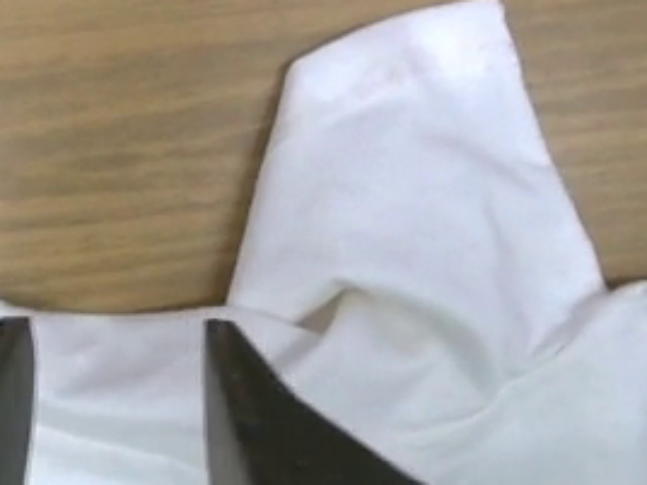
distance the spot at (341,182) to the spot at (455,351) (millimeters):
59
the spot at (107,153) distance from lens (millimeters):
265
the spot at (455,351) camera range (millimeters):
281
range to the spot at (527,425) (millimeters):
300
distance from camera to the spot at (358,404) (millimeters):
275
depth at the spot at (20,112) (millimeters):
257
